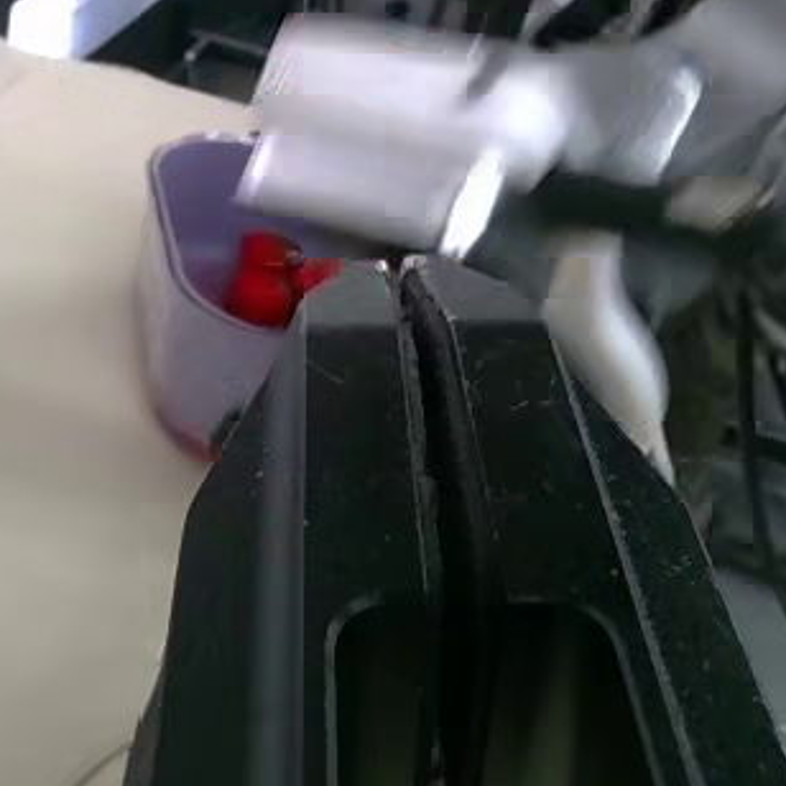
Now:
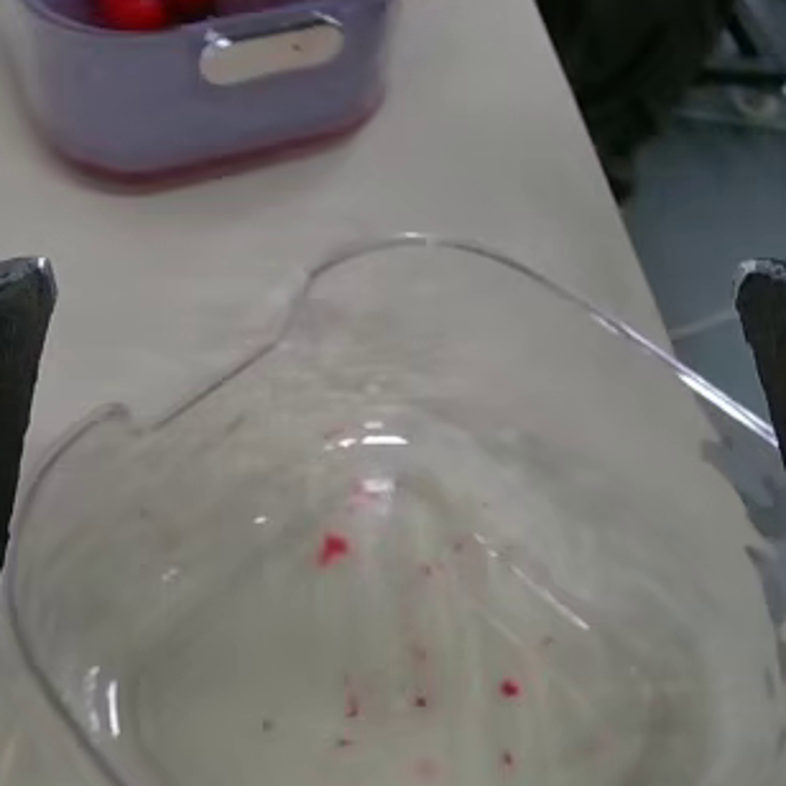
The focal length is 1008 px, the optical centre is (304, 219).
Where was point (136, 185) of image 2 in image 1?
hidden
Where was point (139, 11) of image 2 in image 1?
[270, 307]
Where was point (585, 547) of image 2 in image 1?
out of view
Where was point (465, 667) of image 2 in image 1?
out of view
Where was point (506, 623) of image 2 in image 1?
out of view
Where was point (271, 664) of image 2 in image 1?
out of view
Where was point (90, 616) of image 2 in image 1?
out of view
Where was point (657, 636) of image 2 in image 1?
out of view
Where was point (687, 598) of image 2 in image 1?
out of view
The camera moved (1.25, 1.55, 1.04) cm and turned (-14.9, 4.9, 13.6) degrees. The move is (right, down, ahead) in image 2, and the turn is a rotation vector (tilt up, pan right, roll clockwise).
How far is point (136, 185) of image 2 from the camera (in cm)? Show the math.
Same point in image 1: hidden, so can't triangulate
Estimated depth ~ 38.1 cm
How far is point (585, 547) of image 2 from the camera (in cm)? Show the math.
Same point in image 1: out of view, so can't triangulate
Estimated depth ~ 28.8 cm
